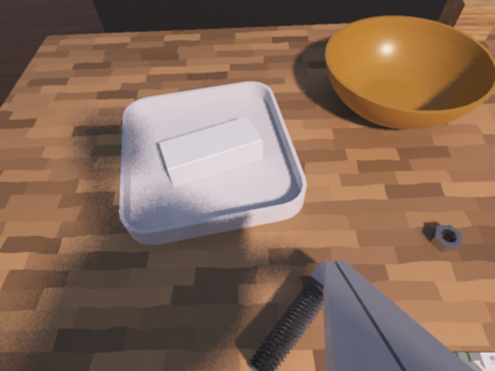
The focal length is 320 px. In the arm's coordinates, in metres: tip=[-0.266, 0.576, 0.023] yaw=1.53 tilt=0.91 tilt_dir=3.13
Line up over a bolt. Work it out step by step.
Bolt: at (292, 322)
Where the gripper would land if lowered straight down: (310, 319)
Error right in the image: about -0.011 m
Error up in the image: about -0.002 m
Image right, in the arm's axes = (cos(yaw), sin(yaw)) = (cos(1.53), sin(1.53)) = (0.041, 0.999)
Image up, in the arm's axes = (-sin(yaw), cos(yaw)) = (-0.999, 0.041)
Move = error right * image right + error up * image up = -0.011 * (0.041, 0.999) + (-0.002) * (-0.999, 0.041) = (0.002, -0.011) m
Goal = tip + move = (-0.266, 0.576) + (0.002, -0.011) = (-0.264, 0.565) m
Distance to move = sqrt(0.002^2 + (-0.011)^2) = 0.011 m
Lined up to begin with (within 0.02 m)? 0.011 < 0.02, so yes
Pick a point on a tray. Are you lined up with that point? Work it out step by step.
Tray: at (214, 191)
Where the gripper would land if lowered straight down: (310, 319)
Error right in the image: about -0.060 m
Error up in the image: about 0.100 m
Image right, in the arm's axes = (cos(yaw), sin(yaw)) = (cos(1.53), sin(1.53)) = (0.041, 0.999)
Image up, in the arm's axes = (-sin(yaw), cos(yaw)) = (-0.999, 0.041)
Move = error right * image right + error up * image up = -0.060 * (0.041, 0.999) + 0.100 * (-0.999, 0.041) = (-0.102, -0.056) m
Goal = tip + move = (-0.266, 0.576) + (-0.102, -0.056) = (-0.368, 0.520) m
Distance to move = sqrt((-0.102)^2 + (-0.056)^2) = 0.116 m
Lined up (within 0.02 m)? 0.116 >= 0.02, so no
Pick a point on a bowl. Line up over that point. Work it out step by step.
Bowl: at (409, 71)
Where the gripper would land if lowered straight down: (310, 319)
Error right in the image: about 0.131 m
Error up in the image: about 0.233 m
Image right, in the arm's axes = (cos(yaw), sin(yaw)) = (cos(1.53), sin(1.53)) = (0.041, 0.999)
Image up, in the arm's axes = (-sin(yaw), cos(yaw)) = (-0.999, 0.041)
Move = error right * image right + error up * image up = 0.131 * (0.041, 0.999) + 0.233 * (-0.999, 0.041) = (-0.227, 0.140) m
Goal = tip + move = (-0.266, 0.576) + (-0.227, 0.140) = (-0.493, 0.716) m
Distance to move = sqrt((-0.227)^2 + 0.140^2) = 0.267 m
Lined up to begin with (within 0.02 m)? 0.267 >= 0.02, so no
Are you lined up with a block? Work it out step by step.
Block: at (212, 151)
Where the gripper would land if lowered straight down: (310, 319)
Error right in the image: about -0.059 m
Error up in the image: about 0.122 m
Image right, in the arm's axes = (cos(yaw), sin(yaw)) = (cos(1.53), sin(1.53)) = (0.041, 0.999)
Image up, in the arm's axes = (-sin(yaw), cos(yaw)) = (-0.999, 0.041)
Move = error right * image right + error up * image up = -0.059 * (0.041, 0.999) + 0.122 * (-0.999, 0.041) = (-0.124, -0.054) m
Goal = tip + move = (-0.266, 0.576) + (-0.124, -0.054) = (-0.390, 0.522) m
Distance to move = sqrt((-0.124)^2 + (-0.054)^2) = 0.135 m
Lined up (within 0.02 m)? 0.135 >= 0.02, so no
